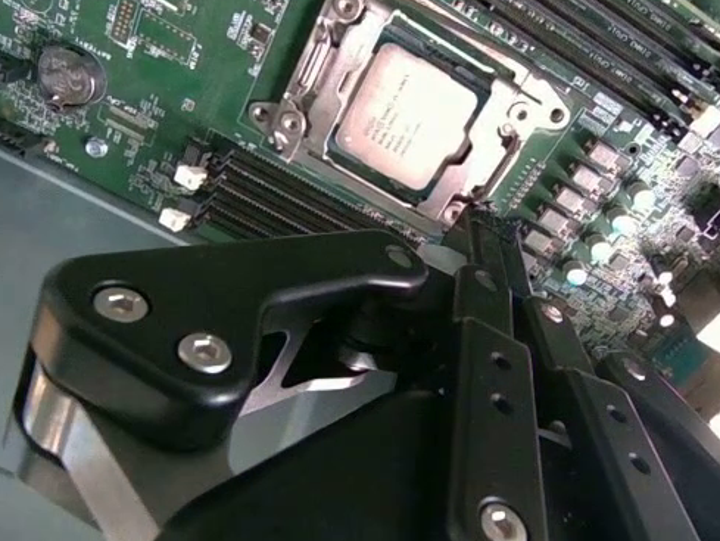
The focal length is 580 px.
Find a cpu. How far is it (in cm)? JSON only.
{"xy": [408, 114], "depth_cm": 20.7}
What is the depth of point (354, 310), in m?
0.11
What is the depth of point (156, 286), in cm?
7.9
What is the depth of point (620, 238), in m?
0.24
